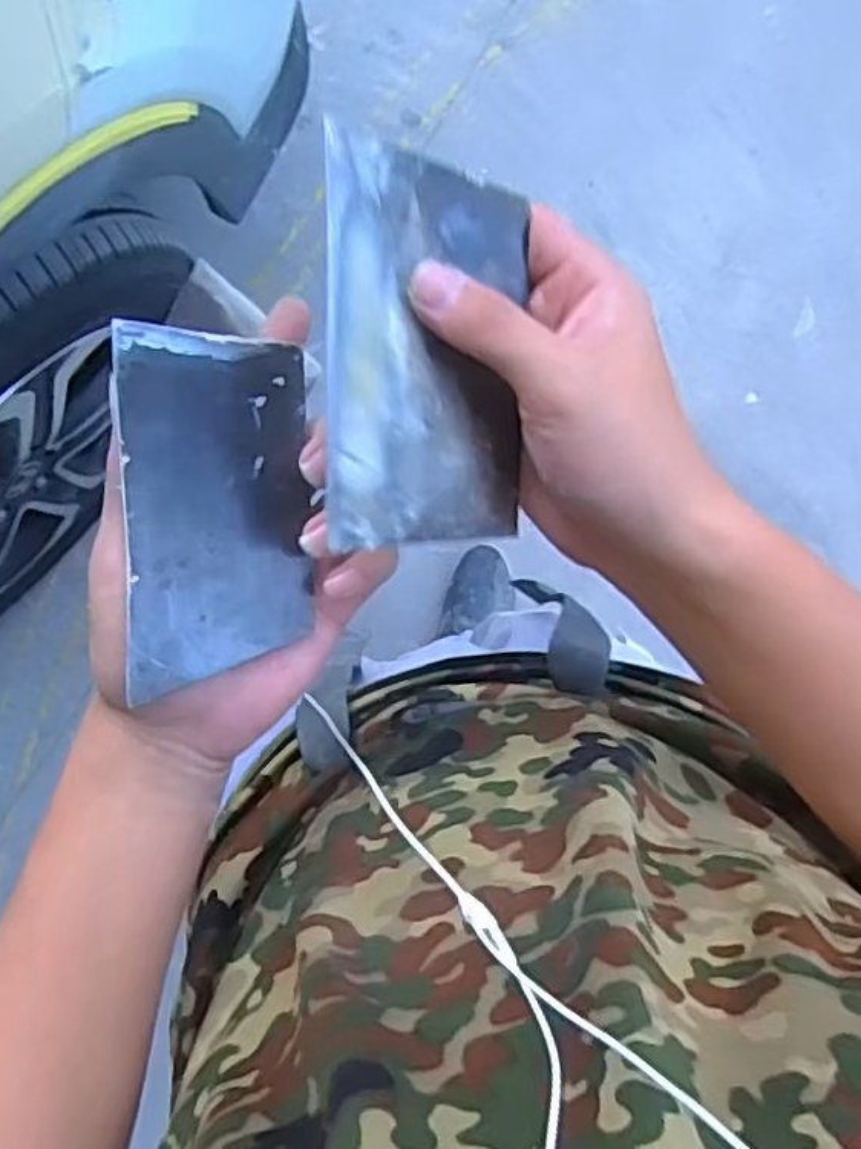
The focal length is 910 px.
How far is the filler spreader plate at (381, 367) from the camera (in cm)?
31.5
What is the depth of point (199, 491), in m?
0.325
